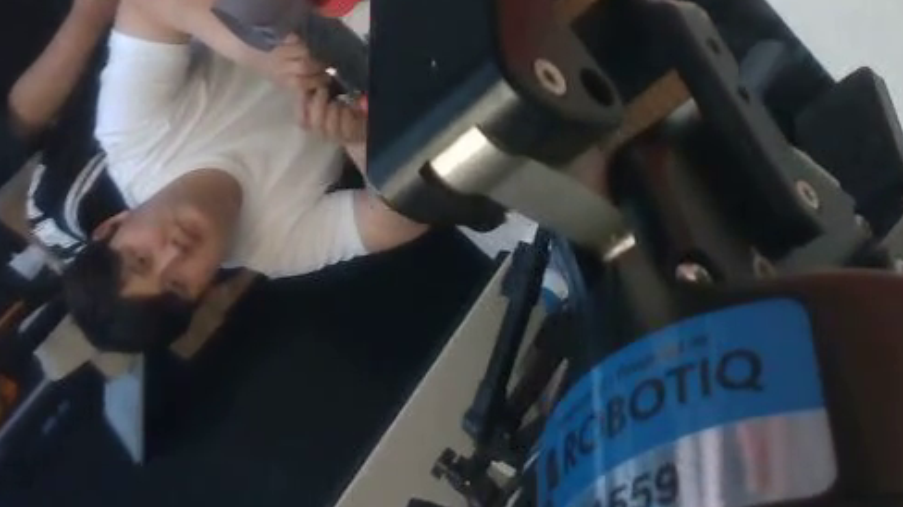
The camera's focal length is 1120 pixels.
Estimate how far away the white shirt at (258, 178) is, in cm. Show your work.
Physical span ≈ 46.8 cm
Opposite edges: (102, 87), (359, 237)
Apparent span = √((359 − 102)² + (237 − 87)²) = 298 px
Distance from the camera = focal length × physical span ÷ apparent span = 1120 × 46.8 ÷ 298 = 175.9 cm
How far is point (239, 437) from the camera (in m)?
3.137
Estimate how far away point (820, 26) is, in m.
0.724
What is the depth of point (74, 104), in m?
2.042
